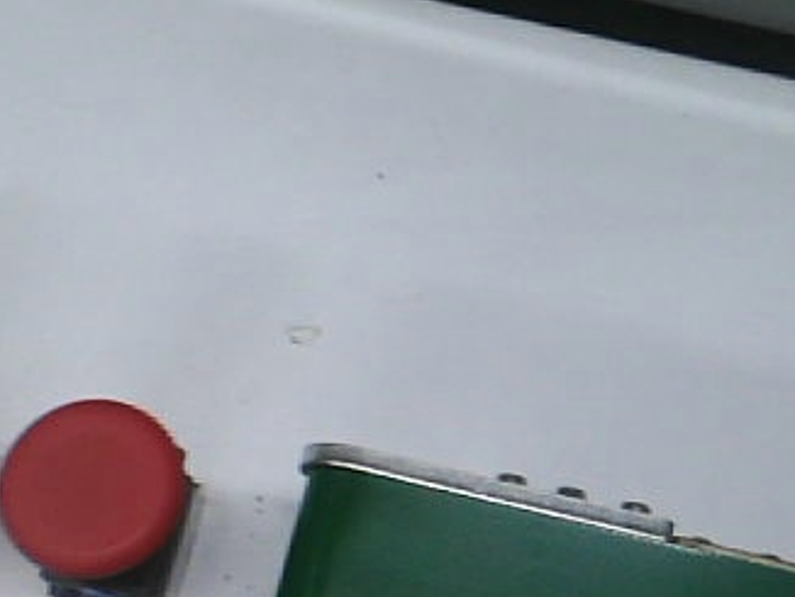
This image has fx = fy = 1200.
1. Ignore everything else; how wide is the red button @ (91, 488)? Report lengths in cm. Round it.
My estimate is 4 centimeters.
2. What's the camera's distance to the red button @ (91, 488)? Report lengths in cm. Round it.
Depth: 25 centimeters.
